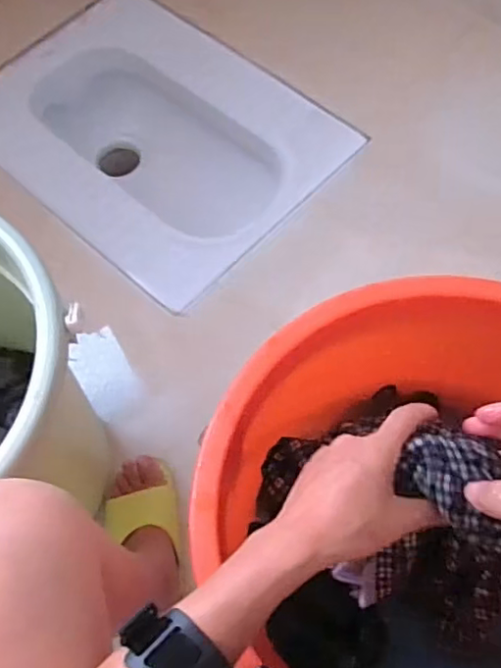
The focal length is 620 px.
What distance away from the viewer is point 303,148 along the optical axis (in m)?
1.037

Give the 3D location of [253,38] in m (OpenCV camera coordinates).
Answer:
(0.013, -0.560, 1.317)

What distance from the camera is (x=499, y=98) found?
3.664 feet

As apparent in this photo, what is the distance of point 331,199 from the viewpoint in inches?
39.44

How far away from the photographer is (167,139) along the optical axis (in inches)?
49.98

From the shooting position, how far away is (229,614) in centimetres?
30.3

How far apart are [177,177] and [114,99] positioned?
0.179 metres

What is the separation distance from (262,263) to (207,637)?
0.694m

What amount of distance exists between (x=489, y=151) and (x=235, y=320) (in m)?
0.546

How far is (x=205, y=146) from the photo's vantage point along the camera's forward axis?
126.2cm

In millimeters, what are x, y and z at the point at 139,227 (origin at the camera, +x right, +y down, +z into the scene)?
(-170, -158, 1032)

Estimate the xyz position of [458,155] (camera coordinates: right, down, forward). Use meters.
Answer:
(0.359, -0.294, 1.098)

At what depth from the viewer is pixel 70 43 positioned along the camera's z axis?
1216mm

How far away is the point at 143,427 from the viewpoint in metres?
0.880

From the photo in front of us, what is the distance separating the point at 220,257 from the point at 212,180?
285 mm

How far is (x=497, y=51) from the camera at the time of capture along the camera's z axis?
1173 mm

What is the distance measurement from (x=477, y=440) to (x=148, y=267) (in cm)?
69.9
